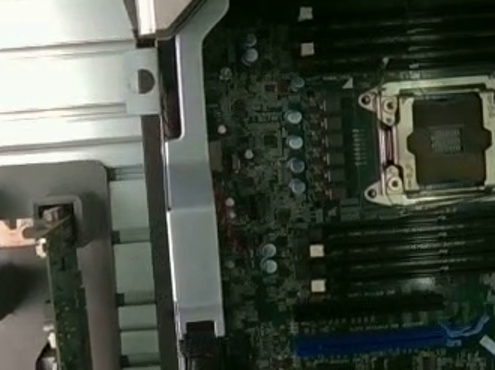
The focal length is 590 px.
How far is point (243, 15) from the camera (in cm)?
35.2
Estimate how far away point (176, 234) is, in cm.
20.3
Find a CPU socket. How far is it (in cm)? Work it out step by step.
Location: (444, 129)
Edge pixels: (441, 78), (449, 200)
Apparent span = √((449 - 441)² + (200 - 78)²) = 122 px
Real span ≈ 7.4 cm
Distance = focal length × real span / apparent span = 590 × 7.4 / 122 = 35.8 cm
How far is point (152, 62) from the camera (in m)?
0.219
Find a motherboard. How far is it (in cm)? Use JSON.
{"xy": [441, 165], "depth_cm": 35.2}
